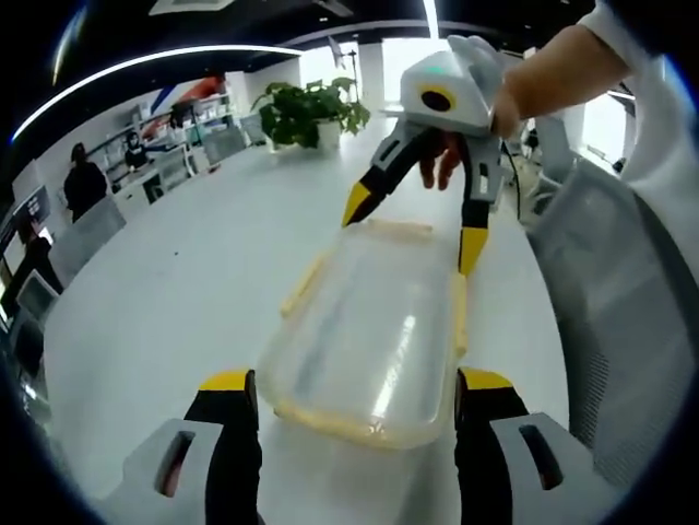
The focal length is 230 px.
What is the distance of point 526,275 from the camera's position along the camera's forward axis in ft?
0.807

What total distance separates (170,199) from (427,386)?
0.924 m

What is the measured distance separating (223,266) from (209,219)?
0.676 ft

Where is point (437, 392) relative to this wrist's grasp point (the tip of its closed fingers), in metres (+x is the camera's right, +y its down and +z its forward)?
(0.061, 0.040, 0.014)

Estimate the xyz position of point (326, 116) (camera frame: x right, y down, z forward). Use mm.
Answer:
(-91, -460, 619)

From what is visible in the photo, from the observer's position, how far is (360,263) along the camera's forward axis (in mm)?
232

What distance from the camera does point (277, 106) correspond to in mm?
550

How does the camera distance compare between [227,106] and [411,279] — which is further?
[227,106]

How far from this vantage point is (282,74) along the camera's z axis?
4279mm

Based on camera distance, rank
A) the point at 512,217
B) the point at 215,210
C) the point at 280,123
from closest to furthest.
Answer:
the point at 512,217, the point at 215,210, the point at 280,123

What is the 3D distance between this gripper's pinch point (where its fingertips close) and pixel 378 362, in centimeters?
4.6

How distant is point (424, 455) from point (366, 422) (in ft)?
0.177

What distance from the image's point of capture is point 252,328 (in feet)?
0.715

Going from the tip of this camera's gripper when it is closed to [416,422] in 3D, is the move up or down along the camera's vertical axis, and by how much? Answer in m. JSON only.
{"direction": "down", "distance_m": 0.054}

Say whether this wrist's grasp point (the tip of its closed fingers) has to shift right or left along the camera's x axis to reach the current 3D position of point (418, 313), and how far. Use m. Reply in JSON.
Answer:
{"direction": "right", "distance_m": 0.057}

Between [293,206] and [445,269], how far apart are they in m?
0.310

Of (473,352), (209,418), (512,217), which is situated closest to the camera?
(209,418)

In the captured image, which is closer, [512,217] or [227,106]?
[512,217]

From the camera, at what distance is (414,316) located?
0.189 metres

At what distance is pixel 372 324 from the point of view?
186 millimetres

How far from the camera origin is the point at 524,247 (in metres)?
0.287

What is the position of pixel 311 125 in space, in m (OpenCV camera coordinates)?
(-0.133, -0.425, 0.616)

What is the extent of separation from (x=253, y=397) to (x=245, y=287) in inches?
8.07

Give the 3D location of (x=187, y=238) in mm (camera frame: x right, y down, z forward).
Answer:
(-335, -49, 374)

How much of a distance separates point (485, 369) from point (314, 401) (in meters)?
0.148

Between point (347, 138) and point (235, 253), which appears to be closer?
point (235, 253)

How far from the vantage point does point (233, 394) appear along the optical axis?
0.249 feet
